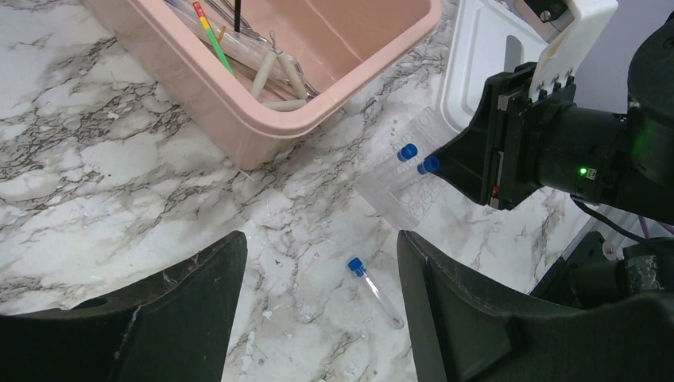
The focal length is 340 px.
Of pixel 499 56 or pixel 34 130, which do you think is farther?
pixel 499 56

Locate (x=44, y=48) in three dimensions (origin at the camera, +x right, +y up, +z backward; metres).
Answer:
(-0.257, 0.127, -0.296)

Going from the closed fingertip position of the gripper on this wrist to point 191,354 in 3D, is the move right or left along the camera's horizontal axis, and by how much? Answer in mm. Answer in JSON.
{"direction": "left", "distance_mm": 32}

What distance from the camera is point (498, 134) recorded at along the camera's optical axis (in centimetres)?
23.6

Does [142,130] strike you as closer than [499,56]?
Yes

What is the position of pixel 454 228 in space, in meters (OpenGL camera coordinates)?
(0.137, -0.040, -0.413)

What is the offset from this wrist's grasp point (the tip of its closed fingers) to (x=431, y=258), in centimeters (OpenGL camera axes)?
(3.6, -0.1, 4.2)

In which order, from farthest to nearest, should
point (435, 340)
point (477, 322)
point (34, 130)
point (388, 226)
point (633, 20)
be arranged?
1. point (633, 20)
2. point (388, 226)
3. point (34, 130)
4. point (435, 340)
5. point (477, 322)

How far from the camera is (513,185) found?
24.1cm

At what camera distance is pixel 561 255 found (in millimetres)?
474

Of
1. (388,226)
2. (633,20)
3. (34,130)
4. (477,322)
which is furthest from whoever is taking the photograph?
(633,20)

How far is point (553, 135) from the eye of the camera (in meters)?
0.22

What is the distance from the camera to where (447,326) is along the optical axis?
0.09m

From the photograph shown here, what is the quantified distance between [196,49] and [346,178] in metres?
0.21

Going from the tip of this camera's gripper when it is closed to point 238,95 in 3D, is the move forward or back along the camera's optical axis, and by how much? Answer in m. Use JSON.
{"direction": "forward", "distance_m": 0.045}

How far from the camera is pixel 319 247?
0.34 m

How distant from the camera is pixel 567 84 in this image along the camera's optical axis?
0.775 feet

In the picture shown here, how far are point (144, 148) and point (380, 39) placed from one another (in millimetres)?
246

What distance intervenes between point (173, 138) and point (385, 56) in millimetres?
204

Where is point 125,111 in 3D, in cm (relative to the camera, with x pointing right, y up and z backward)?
(-19.3, 7.6, -30.7)

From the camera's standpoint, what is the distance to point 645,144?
151 mm

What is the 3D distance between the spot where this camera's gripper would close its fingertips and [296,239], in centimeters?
19.0

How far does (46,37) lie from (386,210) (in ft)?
1.17

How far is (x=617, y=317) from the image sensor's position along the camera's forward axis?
39mm

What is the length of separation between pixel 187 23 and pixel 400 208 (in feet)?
0.91

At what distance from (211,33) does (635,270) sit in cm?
50.2
